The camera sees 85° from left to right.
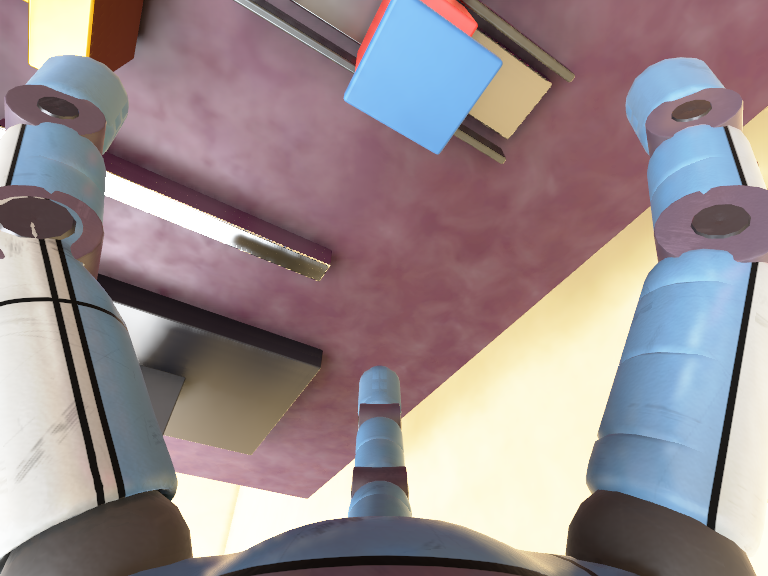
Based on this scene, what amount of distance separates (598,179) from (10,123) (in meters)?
0.406

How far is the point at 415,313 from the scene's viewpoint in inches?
19.63

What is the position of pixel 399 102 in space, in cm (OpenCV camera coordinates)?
(0.8, -9.4, 21.4)

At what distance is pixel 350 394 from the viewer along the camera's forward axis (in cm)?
61.5

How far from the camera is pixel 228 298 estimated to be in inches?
18.86

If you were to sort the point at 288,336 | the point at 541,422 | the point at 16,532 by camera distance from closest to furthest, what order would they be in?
the point at 16,532, the point at 288,336, the point at 541,422

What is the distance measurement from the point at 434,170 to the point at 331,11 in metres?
0.147

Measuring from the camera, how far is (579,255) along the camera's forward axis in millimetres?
441

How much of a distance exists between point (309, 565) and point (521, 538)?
75.3 centimetres

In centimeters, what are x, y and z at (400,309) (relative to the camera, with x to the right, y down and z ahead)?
(1.9, 2.5, 49.4)

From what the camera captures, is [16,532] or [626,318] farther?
[626,318]

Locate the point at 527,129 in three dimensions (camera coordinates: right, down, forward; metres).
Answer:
(0.119, -0.131, 0.349)

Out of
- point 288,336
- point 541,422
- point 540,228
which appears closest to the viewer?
point 540,228

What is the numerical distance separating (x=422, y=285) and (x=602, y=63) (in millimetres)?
256

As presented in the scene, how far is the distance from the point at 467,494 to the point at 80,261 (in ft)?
2.778

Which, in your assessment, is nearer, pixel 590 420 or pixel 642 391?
pixel 642 391

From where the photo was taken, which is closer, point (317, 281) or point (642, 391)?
point (642, 391)

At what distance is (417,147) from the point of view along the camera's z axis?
359 millimetres

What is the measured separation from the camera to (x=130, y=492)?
4.9 cm

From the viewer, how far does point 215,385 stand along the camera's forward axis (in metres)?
0.544

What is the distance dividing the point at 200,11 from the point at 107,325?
0.314 metres

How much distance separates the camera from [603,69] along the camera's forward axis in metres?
0.318

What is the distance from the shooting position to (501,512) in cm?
70.3
